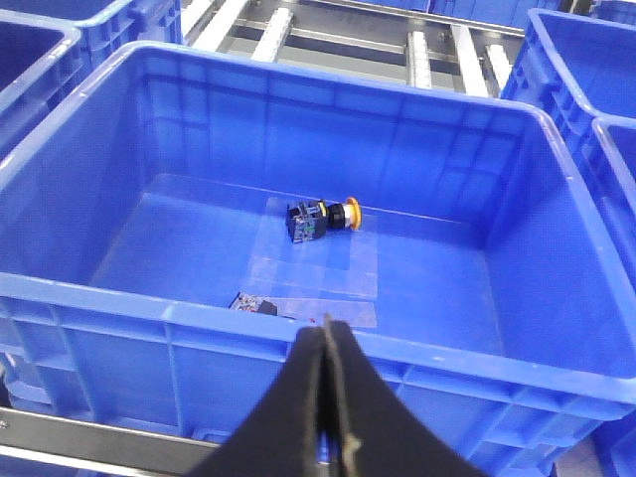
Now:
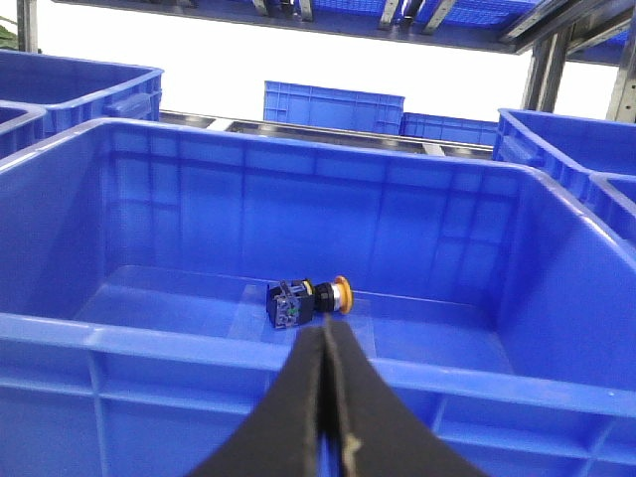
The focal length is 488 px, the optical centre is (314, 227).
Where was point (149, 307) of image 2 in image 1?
[186, 217]
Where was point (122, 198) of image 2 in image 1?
[156, 116]
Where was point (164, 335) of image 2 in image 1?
[216, 309]
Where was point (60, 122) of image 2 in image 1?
[92, 37]
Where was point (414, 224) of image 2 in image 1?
[423, 154]
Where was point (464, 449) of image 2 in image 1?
[424, 390]
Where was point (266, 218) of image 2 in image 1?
[288, 141]
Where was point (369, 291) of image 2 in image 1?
[377, 207]
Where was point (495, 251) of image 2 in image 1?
[494, 181]
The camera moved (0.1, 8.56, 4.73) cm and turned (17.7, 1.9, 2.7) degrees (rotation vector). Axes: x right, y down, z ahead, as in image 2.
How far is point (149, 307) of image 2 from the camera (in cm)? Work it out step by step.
Match in image 1: (186, 217)
Lens distortion: small
Without the rotation = (186, 217) rotated by (-17.7, -1.9, -2.7) degrees = (166, 379)
Shift in y = 379 - 307 = 72 px
Pixels from centre = 379 - 227 = 152 px
Depth = (focal length * move down - pixels from centre * move ahead) / shift = (488 * 8.56 - 152 * 4.73) / 72 = (4177.28 - 718.96) / 72 = 3458.32 / 72 = 48.0 cm
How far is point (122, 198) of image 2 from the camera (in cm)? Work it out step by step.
Match in image 1: (156, 116)
Lens distortion: small
Without the rotation = (156, 116) rotated by (-17.7, -1.9, -2.7) degrees = (140, 276)
Shift in y = 276 - 198 = 78 px
Pixels from centre = 276 - 227 = 49 px
Depth = (focal length * move down - pixels from centre * move ahead) / shift = (488 * 8.56 - 49 * 4.73) / 78 = (4177.28 - 231.77) / 78 = 3945.51 / 78 = 50.6 cm
